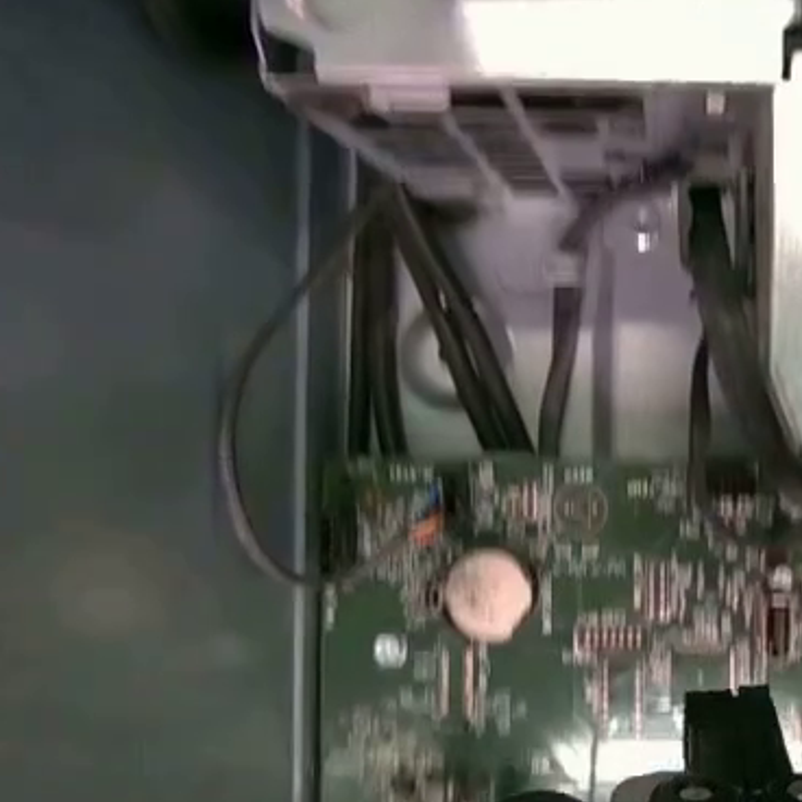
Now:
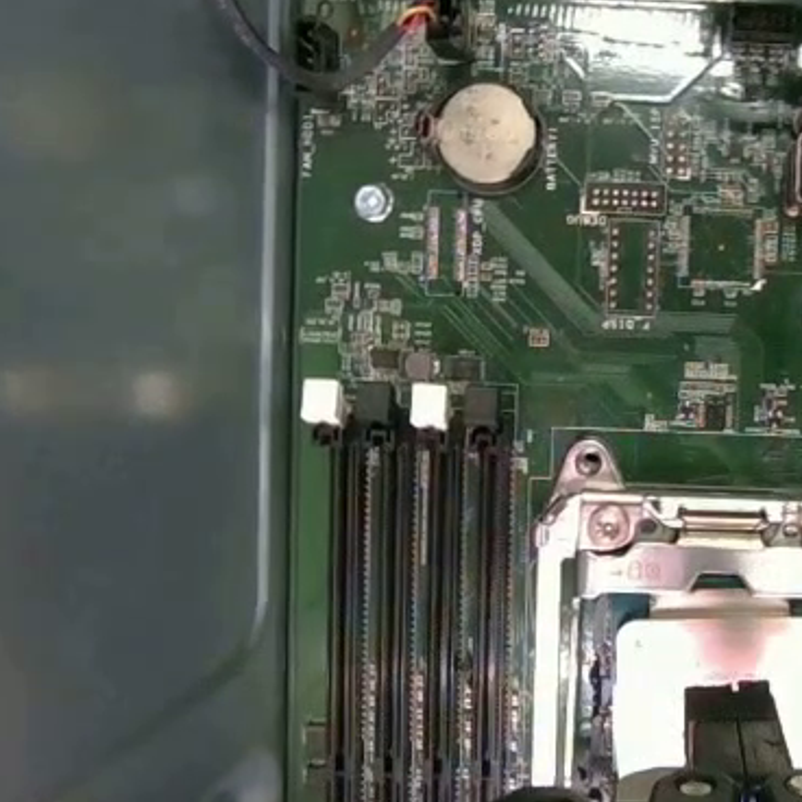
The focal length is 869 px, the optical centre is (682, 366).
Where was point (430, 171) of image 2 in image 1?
[439, 621]
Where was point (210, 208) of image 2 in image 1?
[250, 717]
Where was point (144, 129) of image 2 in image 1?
[198, 709]
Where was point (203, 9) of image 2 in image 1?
[242, 557]
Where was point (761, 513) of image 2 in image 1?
out of view
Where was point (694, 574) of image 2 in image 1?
out of view
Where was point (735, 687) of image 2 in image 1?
out of view
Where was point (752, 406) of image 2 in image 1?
out of view
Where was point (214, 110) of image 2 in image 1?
[252, 630]
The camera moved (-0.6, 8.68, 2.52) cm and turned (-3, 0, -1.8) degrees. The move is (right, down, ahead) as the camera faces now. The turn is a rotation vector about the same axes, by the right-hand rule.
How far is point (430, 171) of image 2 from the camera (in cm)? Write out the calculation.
Same point in image 1: (439, 621)
Lens distortion: small
With the camera's turn undone = (439, 621) rotated by (3, 0, 1.8) degrees = (435, 565)
Disparity in y = 565 - 171 = 394 px
Pixels from centre = 565 - 366 = 199 px
Depth = (focal length * move down - pixels from centre * move ahead) / disparity = (869 * 8.68 - 199 * 2.52) / 394 = (7542.92 - 501.48) / 394 = 7041.44 / 394 = 17.9 cm
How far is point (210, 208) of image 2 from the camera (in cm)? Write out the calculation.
Same point in image 1: (250, 717)
Lens distortion: small
With the camera's turn undone = (250, 717) rotated by (3, 0, 1.8) degrees = (248, 652)
Disparity in y = 652 - 208 = 444 px
Pixels from centre = 652 - 366 = 286 px
Depth = (focal length * move down - pixels from centre * move ahead) / disparity = (869 * 8.68 - 286 * 2.52) / 444 = (7542.92 - 720.72) / 444 = 6822.2 / 444 = 15.4 cm
